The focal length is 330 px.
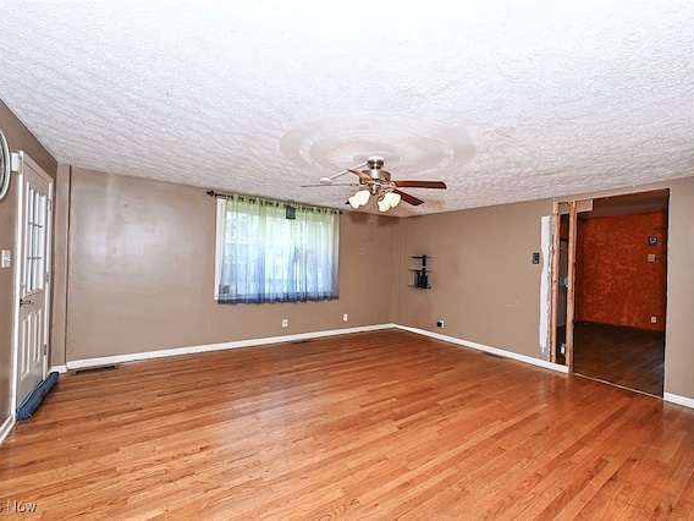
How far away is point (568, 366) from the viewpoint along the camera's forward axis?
4.17 meters

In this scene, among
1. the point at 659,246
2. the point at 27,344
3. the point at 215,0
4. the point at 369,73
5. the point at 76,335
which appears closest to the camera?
the point at 215,0

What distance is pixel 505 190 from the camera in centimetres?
408

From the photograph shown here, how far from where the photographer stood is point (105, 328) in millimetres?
4127

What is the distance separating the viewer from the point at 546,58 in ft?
4.91

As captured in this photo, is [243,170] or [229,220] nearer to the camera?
[243,170]

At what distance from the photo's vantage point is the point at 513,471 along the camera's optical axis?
83.6 inches

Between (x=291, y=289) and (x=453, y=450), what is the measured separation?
3580 mm

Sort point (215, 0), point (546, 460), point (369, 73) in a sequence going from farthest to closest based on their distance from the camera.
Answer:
point (546, 460) → point (369, 73) → point (215, 0)

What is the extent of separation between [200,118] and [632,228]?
8213 mm

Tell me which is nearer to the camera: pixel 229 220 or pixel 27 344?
pixel 27 344

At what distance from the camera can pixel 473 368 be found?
4.22m

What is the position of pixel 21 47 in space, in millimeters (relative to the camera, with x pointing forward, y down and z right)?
(1632, -1020, -1554)

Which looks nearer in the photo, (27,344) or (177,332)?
(27,344)

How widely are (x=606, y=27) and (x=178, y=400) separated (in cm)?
392

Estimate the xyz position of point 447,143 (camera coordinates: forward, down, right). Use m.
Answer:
(2.58, -0.93, 0.81)

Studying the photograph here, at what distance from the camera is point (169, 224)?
449cm

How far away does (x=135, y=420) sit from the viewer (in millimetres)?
2740

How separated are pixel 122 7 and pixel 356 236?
197 inches

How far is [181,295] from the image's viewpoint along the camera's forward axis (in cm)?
458

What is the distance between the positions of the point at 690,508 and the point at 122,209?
572 centimetres

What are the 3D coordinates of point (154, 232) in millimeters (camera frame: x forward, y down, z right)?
(4399, -360, -2511)

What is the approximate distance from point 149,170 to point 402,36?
350cm
